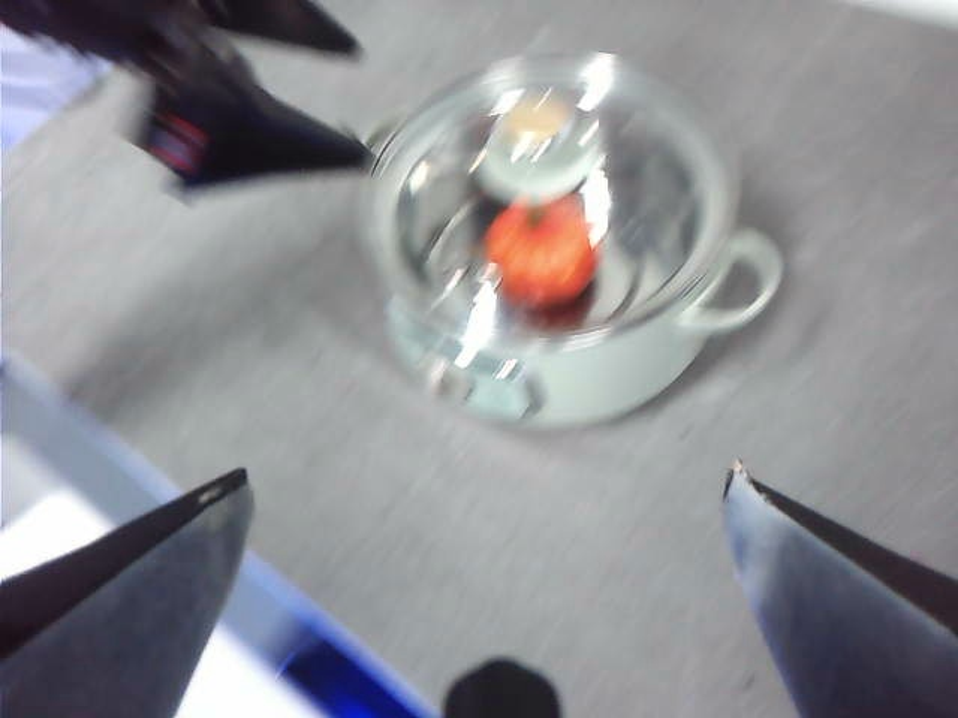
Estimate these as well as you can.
Getting the fingertips onto the lid near <554, 198> requires moving 4.1 cm right, 1.2 cm up and 31.5 cm forward.
From the fingertips, the distance to the orange pumpkin near <541, 247> comes to 34.6 cm.
